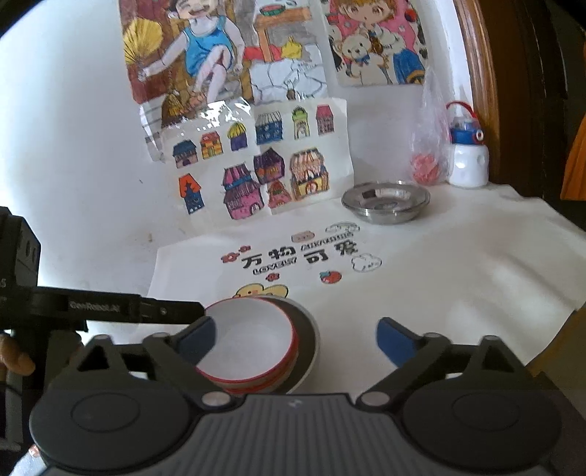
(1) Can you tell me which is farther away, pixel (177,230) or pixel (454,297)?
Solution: Pixel (177,230).
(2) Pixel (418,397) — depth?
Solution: About 52 mm.
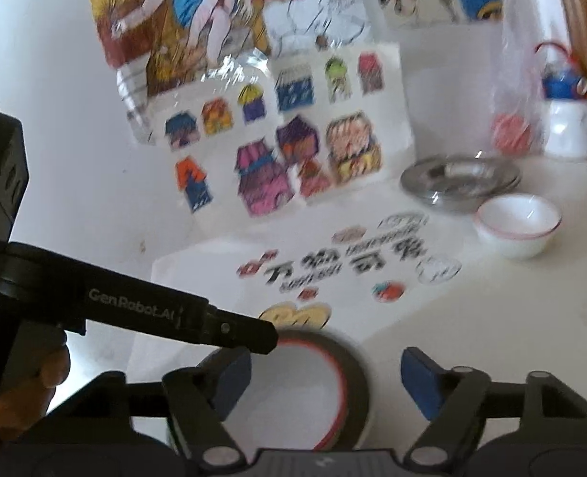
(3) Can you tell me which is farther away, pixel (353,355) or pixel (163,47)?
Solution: Pixel (163,47).
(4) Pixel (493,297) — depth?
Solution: About 260 mm.
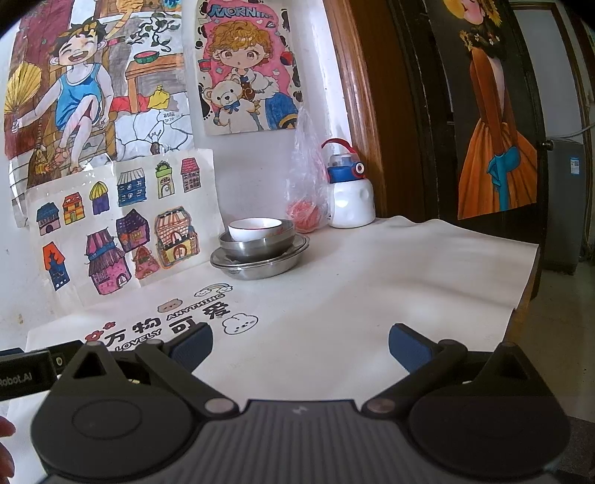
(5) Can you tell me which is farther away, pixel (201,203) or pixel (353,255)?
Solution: Pixel (201,203).
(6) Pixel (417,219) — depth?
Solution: About 741 mm.
